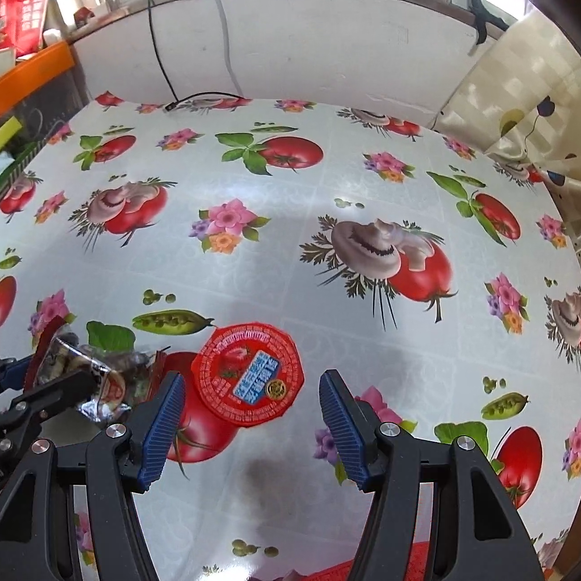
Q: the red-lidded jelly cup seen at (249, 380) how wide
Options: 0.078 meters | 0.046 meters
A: 0.046 meters
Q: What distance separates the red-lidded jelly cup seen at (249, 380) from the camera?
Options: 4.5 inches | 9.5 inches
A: 4.5 inches
